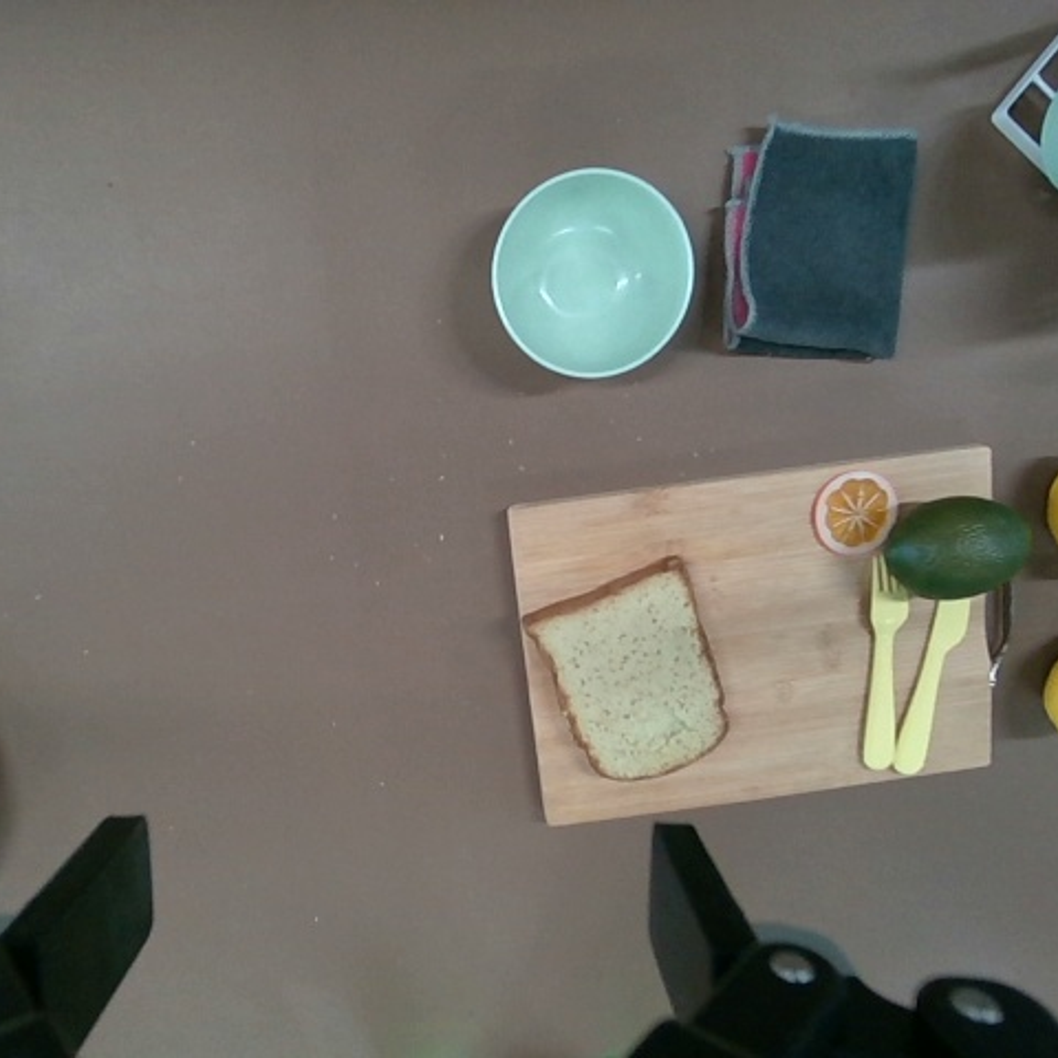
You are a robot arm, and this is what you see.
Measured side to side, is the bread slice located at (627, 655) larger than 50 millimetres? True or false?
true
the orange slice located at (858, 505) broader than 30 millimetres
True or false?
true
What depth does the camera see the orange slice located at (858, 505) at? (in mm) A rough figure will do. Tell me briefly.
Somewhere near 571 millimetres.
